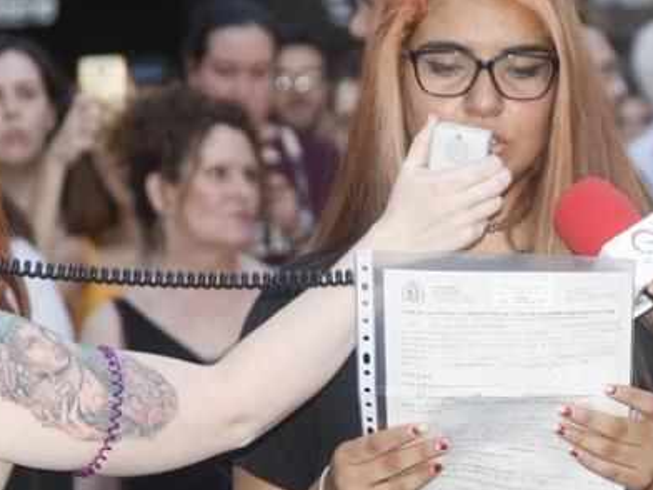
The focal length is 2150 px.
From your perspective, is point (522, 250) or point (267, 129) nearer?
point (522, 250)

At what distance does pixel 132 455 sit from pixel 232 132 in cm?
343

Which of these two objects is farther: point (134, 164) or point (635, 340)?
point (134, 164)

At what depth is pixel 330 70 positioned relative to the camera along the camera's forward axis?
10476 mm

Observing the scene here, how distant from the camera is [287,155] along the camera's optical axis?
7772 millimetres

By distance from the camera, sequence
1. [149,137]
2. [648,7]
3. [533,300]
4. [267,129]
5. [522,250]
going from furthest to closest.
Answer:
1. [648,7]
2. [267,129]
3. [149,137]
4. [522,250]
5. [533,300]

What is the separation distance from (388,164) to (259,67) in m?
4.74

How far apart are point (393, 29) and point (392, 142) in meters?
0.18

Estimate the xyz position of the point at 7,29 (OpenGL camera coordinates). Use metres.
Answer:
(-2.75, 1.87, -18.82)

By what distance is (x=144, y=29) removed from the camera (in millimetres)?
17678

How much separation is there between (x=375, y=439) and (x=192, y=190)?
11.4 feet

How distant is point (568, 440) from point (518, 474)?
10 centimetres

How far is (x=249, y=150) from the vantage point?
648 cm

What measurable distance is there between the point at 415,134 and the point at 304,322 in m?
0.38

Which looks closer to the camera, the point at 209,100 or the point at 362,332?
the point at 362,332

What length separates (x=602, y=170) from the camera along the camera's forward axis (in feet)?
10.9

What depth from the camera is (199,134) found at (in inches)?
254

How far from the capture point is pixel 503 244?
3412 mm

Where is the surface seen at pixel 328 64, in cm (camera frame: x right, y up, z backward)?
(1, 88, -1044)

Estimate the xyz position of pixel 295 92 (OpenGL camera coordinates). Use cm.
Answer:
(-13, 64, -911)

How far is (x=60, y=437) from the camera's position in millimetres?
3056

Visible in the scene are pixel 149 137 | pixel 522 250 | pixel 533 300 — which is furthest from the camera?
pixel 149 137

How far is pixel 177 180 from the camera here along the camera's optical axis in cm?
644
